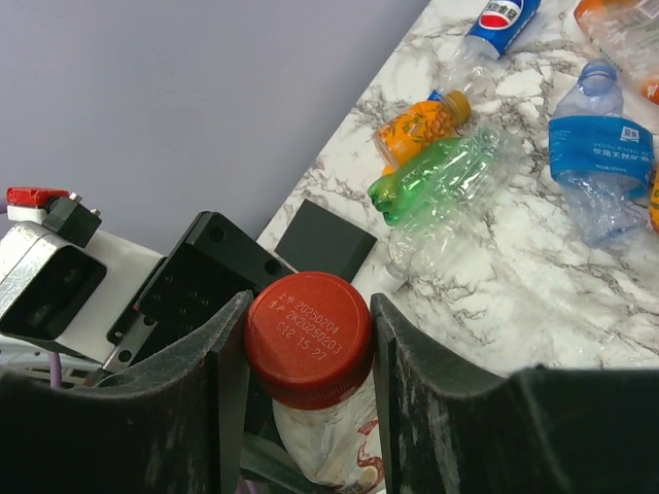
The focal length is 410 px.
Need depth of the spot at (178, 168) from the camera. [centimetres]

approx. 64.7 centimetres

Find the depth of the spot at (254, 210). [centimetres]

approx. 75.4 centimetres

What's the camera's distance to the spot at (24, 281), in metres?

approx. 0.151 metres

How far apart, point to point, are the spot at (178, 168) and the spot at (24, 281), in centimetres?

approx. 53.3 centimetres

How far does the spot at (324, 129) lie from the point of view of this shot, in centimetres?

approx. 73.5 centimetres

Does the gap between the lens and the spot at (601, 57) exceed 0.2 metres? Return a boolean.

true

